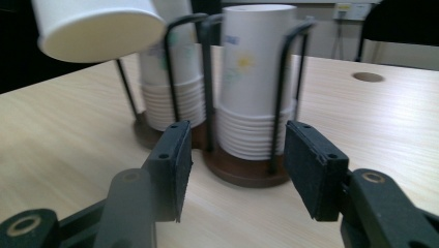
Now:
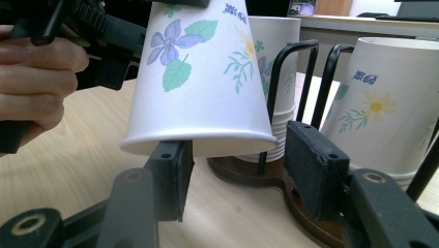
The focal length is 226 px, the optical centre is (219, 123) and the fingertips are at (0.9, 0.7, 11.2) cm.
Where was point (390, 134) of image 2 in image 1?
[257, 83]
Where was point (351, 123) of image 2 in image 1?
[230, 80]
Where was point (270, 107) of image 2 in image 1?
[170, 78]
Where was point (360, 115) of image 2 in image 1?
[234, 72]
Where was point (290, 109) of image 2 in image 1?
[195, 78]
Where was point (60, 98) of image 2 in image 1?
out of view
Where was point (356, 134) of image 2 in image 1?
[235, 88]
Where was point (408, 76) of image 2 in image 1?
[257, 35]
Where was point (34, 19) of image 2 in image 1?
out of view
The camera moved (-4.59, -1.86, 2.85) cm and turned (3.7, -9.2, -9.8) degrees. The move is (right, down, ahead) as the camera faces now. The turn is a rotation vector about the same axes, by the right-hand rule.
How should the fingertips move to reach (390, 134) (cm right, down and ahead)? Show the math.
Match in image 1: (257, 83)
Lens distortion: small
Corrected for the turn = (257, 83) rotated by (-3.7, 9.2, 9.8) degrees = (300, 107)
Shift in x = 300 - 390 = -90 px
Pixels from centre = 300 - 219 = 81 px
Depth = (focal length * move right - pixels from centre * move ahead) / shift = (226 * (-4.59) - 81 * 2.85) / (-90) = (-1037.34 - 230.85) / (-90) = -1268.19 / (-90) = 14.1 cm
Right of the camera = (x - centre x) * depth / focal length = (390 - 219) * 14.1 / 226 = 10.7 cm
Down from the camera = (y - centre y) * depth / focal length = (134 - 123) * 14.1 / 226 = 0.7 cm
Offset = (right, down, depth) - fingertips = (10.7, 0.7, 14.1) - (0.9, 0.7, 11.2) = (9.8, 0.0, 2.9) cm
Between the fingers? no
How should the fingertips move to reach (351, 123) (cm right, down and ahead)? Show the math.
Match in image 1: (230, 80)
Lens distortion: small
Corrected for the turn = (230, 80) rotated by (-3.7, 9.2, 9.8) degrees = (273, 100)
Shift in x = 273 - 351 = -78 px
Pixels from centre = 273 - 219 = 54 px
Depth = (focal length * move right - pixels from centre * move ahead) / shift = (226 * (-4.59) - 54 * 2.85) / (-78) = (-1037.34 - 153.9) / (-78) = -1191.24 / (-78) = 15.3 cm
Right of the camera = (x - centre x) * depth / focal length = (351 - 219) * 15.3 / 226 = 8.9 cm
Down from the camera = (y - centre y) * depth / focal length = (123 - 123) * 15.3 / 226 = 0.0 cm
Offset = (right, down, depth) - fingertips = (8.9, 0.0, 15.3) - (0.9, 0.7, 11.2) = (8.0, -0.7, 4.1) cm
Between the fingers? no
